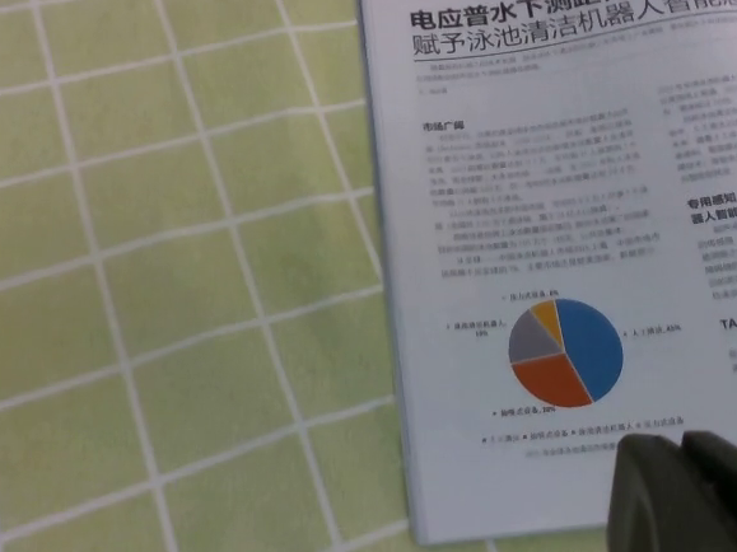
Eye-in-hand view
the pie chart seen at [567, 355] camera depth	30.3 cm.
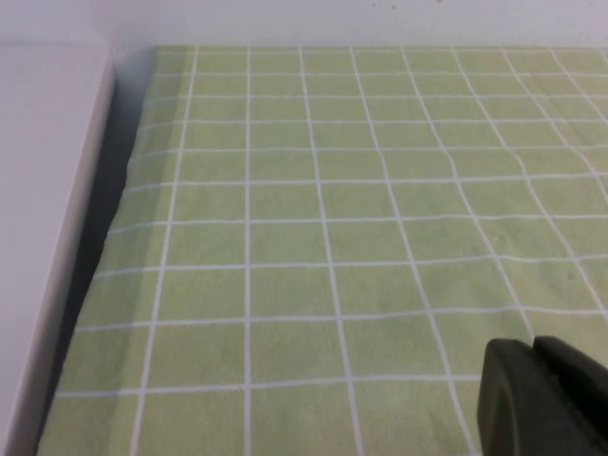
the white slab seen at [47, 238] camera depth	36.1 cm.
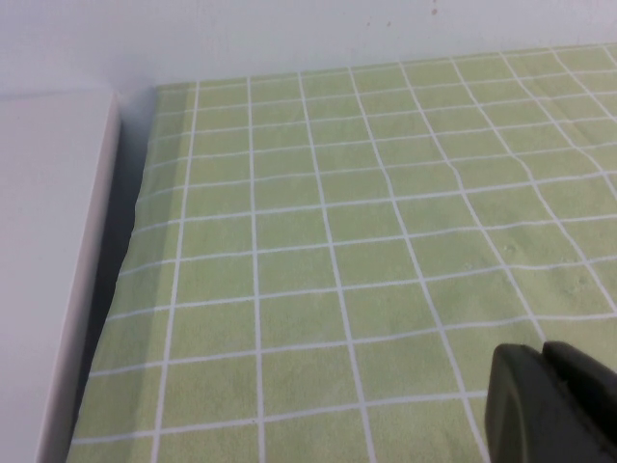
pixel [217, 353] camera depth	32.0 cm.
